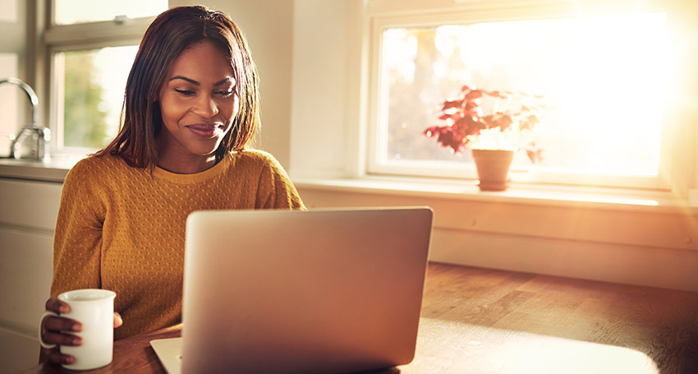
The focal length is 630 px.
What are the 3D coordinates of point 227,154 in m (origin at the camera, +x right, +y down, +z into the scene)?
(-0.26, -0.07, 1.35)

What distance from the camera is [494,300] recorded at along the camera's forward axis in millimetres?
1344

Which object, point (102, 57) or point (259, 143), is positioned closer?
point (259, 143)

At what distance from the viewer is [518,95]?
6.82 ft

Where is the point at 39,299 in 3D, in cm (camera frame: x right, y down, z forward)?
(-120, 44, 244)

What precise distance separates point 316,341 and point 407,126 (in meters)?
1.62

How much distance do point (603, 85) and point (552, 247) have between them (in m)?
0.59

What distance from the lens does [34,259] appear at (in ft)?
8.06

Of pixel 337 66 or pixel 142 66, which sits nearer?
pixel 142 66

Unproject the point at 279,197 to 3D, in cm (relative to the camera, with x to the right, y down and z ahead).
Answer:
(-15, 2, 141)

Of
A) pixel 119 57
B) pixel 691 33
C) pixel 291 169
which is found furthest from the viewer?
pixel 119 57

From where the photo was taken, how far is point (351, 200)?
2.03 meters

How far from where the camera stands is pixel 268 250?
0.69 metres

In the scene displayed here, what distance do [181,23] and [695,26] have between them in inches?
57.2

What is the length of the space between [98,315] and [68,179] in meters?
0.51

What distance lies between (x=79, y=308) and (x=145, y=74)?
1.82ft

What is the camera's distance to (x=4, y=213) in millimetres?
2537

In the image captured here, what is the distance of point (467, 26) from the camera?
85.0 inches

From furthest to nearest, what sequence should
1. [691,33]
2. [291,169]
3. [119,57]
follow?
[119,57] > [291,169] > [691,33]

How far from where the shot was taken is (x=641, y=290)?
1.57 metres

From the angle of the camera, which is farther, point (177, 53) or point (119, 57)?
point (119, 57)

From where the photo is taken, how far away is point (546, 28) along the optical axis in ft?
6.71

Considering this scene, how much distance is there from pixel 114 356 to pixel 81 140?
2.51 metres
